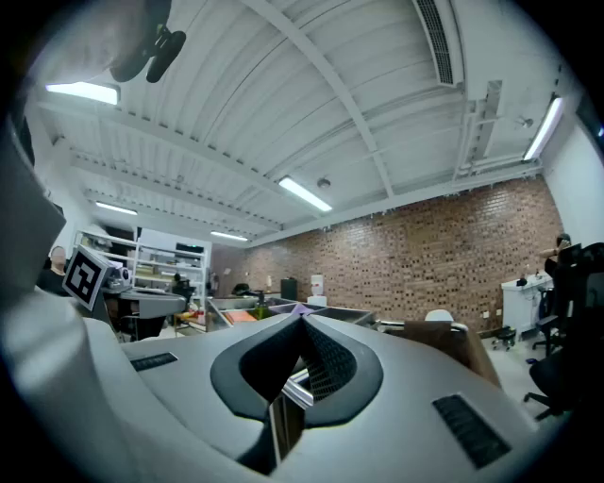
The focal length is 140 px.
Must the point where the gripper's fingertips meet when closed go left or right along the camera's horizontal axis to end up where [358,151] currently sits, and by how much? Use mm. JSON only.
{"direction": "right", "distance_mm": 905}

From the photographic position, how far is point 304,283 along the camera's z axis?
436.3 cm

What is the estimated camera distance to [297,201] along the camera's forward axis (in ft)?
10.280

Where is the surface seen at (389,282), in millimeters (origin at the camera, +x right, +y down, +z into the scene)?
(1873, 785, 2610)

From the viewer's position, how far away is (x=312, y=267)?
4.225 meters

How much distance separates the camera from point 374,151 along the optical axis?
65.24 inches

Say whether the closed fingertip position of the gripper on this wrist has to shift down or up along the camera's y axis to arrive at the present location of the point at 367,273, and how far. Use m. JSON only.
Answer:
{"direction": "down", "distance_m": 0.589}

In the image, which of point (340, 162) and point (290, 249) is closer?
point (340, 162)

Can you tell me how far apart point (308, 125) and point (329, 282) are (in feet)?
11.246

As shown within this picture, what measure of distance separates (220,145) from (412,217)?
3.765m

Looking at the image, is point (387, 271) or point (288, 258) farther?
point (288, 258)

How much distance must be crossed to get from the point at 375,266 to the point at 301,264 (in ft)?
7.678

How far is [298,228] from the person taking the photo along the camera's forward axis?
4.793 m

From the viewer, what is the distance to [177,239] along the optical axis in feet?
15.627

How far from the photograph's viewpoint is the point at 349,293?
10.557ft

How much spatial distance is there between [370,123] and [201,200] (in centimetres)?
406.3

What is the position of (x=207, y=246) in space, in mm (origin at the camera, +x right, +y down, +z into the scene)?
(-3748, 81, 5248)

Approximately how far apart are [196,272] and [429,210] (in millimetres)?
6887

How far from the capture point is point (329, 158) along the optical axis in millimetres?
2053

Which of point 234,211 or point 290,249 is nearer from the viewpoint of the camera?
point 234,211

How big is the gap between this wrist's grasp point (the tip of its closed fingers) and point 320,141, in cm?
225.4

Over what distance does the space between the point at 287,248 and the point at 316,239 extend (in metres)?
1.430

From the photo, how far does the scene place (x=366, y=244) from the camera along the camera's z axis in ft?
10.267

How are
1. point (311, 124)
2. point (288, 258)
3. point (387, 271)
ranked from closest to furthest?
1. point (311, 124)
2. point (387, 271)
3. point (288, 258)

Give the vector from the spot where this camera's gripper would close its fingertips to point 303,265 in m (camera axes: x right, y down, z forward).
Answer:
(0.155, 0.621, 4.431)

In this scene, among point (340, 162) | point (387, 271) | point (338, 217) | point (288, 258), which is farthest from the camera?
point (288, 258)

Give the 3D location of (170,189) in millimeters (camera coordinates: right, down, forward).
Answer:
(-3300, -1432, 2786)
